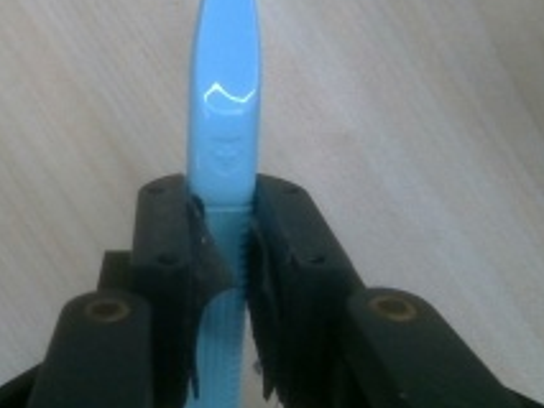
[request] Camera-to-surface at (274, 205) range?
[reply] around 93 mm
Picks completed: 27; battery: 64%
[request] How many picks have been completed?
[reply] 27 picks
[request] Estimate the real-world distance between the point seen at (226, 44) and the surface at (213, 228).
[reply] around 31 mm
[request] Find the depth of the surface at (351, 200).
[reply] around 168 mm
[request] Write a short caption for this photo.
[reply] Black gripper fingers around a blue plastic object above a light wood-grain surface.
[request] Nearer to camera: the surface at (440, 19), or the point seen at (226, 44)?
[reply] the point seen at (226, 44)
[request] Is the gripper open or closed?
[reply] Closed around an object.
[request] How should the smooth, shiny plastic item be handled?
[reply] Grip it firmly on its ridged part.
